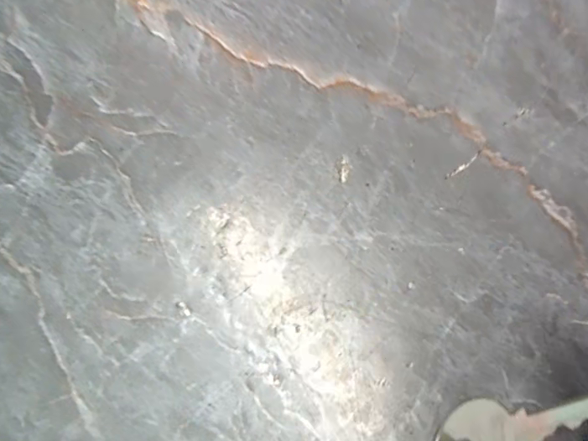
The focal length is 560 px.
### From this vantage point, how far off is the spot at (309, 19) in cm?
Approx. 14.7 cm

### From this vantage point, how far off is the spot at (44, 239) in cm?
Approx. 17.4 cm

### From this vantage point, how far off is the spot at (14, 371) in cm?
Approx. 17.7 cm

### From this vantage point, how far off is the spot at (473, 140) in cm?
Approx. 13.3 cm

